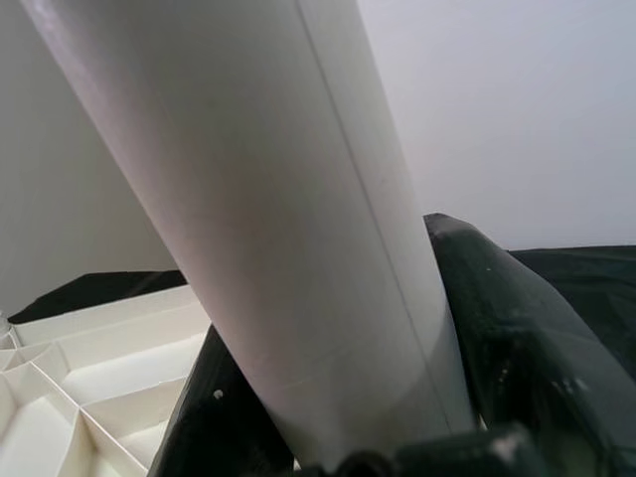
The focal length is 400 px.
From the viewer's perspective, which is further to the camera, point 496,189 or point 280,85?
point 496,189

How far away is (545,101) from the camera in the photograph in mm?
474

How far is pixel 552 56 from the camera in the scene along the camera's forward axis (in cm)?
45.8

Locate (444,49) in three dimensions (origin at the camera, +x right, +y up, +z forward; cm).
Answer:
(14.6, 21.4, 47.1)

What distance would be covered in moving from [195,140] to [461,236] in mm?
48

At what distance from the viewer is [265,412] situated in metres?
0.063

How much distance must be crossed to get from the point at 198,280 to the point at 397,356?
3.2 centimetres

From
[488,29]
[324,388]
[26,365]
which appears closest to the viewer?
[324,388]

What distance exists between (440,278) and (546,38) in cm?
51.0

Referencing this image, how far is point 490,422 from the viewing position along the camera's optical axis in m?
0.059

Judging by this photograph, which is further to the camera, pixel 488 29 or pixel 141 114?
pixel 488 29

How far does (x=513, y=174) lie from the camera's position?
0.505 m

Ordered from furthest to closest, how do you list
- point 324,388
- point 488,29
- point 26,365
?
point 488,29 > point 26,365 > point 324,388

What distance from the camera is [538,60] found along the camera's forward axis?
18.13 inches

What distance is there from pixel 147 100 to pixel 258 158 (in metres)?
0.020

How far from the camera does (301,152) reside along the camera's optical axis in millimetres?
64

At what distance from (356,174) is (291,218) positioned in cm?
1.3

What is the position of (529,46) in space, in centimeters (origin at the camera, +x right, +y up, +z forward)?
(23.8, 21.2, 45.8)

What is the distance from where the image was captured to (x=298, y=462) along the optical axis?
6.7 centimetres

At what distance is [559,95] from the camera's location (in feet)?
1.543

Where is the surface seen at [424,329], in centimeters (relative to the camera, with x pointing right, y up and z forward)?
(1.5, -1.4, 5.9)

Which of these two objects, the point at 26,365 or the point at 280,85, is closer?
the point at 280,85
